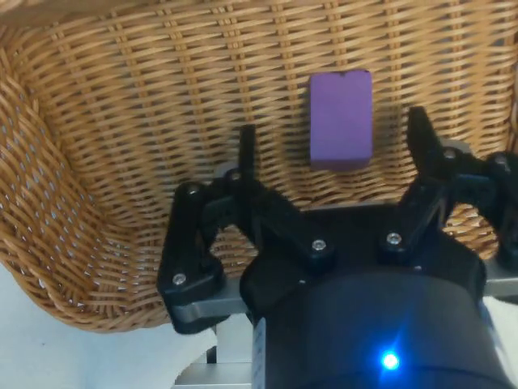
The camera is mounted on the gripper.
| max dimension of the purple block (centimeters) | 5.0 |
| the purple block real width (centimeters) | 2.9 |
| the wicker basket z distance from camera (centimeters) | 25.5 |
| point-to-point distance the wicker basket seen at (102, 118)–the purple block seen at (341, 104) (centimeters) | 12.2 |
